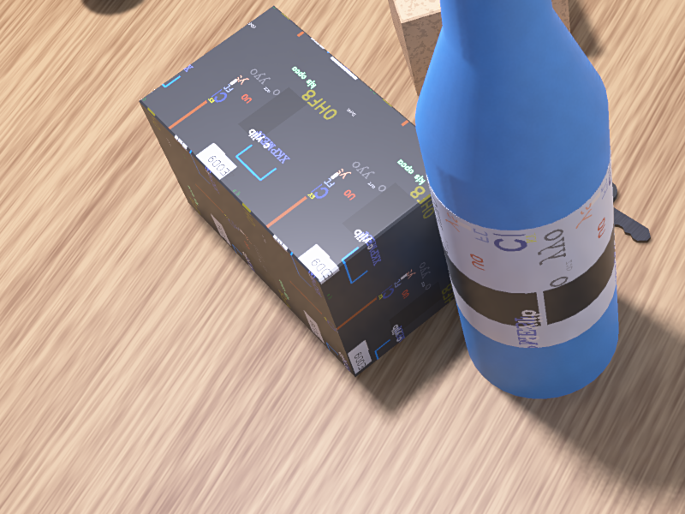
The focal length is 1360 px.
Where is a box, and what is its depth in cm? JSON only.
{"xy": [308, 184], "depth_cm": 50.6}
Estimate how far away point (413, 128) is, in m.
0.511
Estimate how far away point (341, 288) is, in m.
0.493
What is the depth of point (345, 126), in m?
0.518
